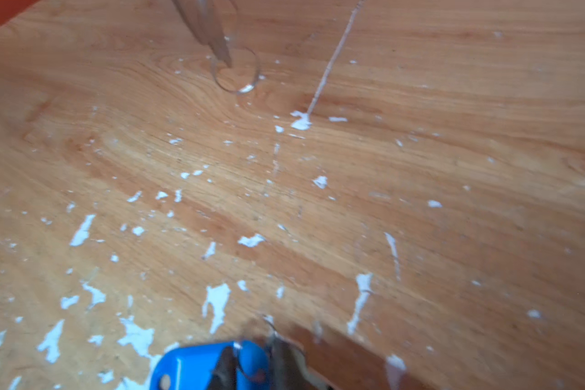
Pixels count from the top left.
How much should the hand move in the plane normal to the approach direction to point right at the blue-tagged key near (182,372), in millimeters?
You'd move 26 mm left and 22 mm down.
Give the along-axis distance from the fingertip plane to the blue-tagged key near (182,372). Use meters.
0.011 m along the approach axis.
